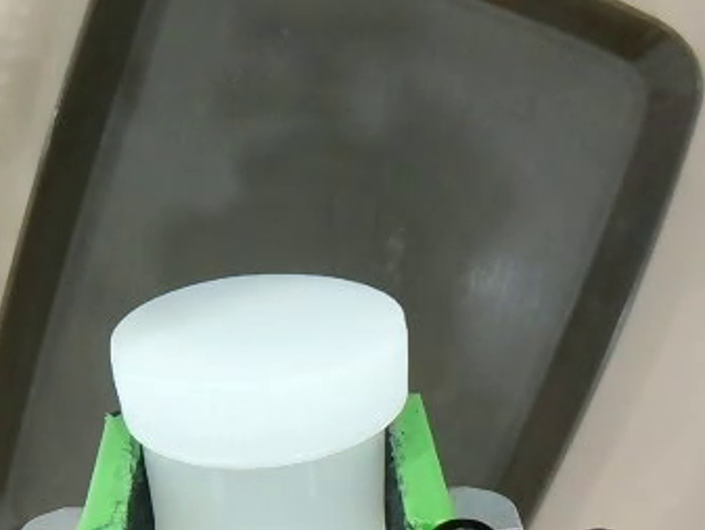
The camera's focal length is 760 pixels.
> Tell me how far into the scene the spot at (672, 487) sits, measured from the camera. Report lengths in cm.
Roughly 38.3 cm
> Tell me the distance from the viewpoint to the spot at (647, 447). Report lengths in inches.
Roughly 15.0 in
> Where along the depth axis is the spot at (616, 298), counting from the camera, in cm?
Roughly 35.1 cm
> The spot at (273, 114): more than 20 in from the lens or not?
Nope
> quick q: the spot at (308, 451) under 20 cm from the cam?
Yep
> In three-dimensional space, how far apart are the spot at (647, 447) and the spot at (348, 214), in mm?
Roughly 203 mm
